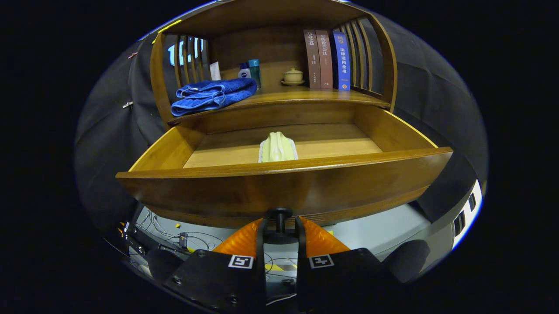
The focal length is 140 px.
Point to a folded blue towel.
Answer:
[212,95]

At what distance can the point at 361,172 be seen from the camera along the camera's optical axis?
4.23 inches

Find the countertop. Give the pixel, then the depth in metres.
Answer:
[301, 97], 0.260 metres

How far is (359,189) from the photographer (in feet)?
0.39

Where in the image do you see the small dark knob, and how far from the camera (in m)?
(279, 214), 0.127 m

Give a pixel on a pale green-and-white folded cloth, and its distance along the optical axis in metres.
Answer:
(277, 147), 0.242 metres

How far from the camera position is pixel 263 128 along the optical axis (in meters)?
0.40

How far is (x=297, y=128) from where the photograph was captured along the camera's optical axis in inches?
15.15

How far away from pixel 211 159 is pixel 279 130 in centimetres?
20.1

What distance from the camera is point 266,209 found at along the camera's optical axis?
0.13 m

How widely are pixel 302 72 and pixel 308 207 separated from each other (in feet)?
1.60

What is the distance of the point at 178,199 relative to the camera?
12.4 centimetres

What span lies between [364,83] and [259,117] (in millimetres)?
350

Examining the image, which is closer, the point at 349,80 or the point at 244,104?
the point at 244,104

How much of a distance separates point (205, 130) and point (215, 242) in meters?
0.87

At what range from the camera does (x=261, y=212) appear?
0.13 m

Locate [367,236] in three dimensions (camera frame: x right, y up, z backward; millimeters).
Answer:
(587, -582, -731)

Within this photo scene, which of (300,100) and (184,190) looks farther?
(300,100)

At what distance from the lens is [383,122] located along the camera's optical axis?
0.831 ft

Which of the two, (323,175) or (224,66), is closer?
(323,175)

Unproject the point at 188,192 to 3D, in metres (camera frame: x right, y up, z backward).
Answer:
(-0.093, -0.033, -0.116)

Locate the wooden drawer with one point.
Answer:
[279, 187]
